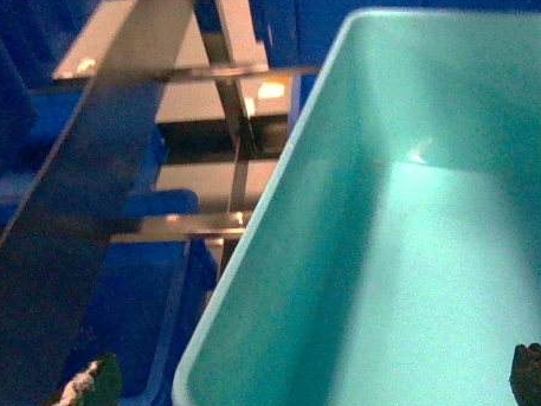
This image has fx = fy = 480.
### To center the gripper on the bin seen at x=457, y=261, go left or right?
Right

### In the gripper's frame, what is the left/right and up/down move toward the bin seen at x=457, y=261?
Right 10.8 cm, then down 8.5 cm

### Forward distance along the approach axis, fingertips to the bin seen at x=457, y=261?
18.4 cm

